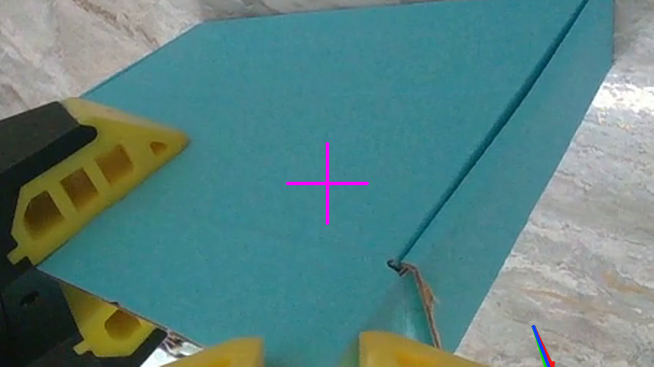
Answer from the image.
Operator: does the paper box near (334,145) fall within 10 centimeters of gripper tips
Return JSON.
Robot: {"result": true}
